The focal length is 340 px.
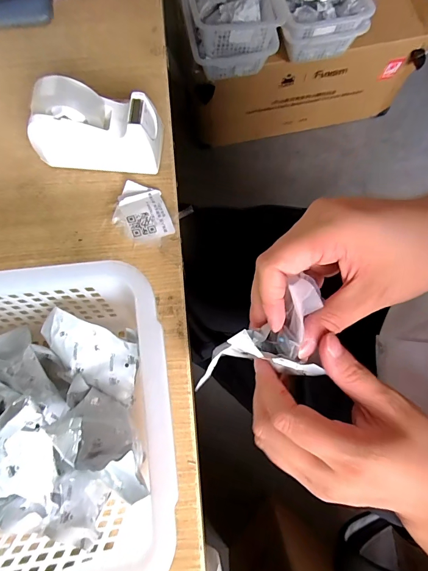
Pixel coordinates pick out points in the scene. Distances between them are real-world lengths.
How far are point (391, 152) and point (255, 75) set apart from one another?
2.351 ft

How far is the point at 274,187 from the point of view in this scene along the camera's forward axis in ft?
4.01

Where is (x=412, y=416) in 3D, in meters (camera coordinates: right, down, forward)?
(0.131, 0.086, 0.225)

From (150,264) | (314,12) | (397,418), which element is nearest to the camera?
(397,418)

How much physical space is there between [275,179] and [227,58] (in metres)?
0.48

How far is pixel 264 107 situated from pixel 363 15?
14.70 inches

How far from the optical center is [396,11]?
1.15 metres

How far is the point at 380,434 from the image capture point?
0.700ft

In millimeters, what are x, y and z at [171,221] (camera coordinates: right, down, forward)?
(-40, -60, 321)

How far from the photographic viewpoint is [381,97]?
1.32m

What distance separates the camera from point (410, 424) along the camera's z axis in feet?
0.73

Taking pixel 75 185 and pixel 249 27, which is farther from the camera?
pixel 249 27

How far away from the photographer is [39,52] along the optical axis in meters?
0.36

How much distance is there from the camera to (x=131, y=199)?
1.059 ft

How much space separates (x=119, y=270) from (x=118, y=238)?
4.10 inches

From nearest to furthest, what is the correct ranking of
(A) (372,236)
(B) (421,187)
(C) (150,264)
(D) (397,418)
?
(A) (372,236)
(D) (397,418)
(C) (150,264)
(B) (421,187)

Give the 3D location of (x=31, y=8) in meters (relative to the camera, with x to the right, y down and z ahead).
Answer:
(-0.196, -0.298, 0.367)

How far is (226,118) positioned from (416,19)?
2.327 feet

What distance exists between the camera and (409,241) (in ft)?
0.66

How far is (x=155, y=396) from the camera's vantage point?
21.9 centimetres

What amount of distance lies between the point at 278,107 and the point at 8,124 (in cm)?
106.0

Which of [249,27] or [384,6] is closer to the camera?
[249,27]

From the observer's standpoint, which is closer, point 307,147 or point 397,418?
point 397,418
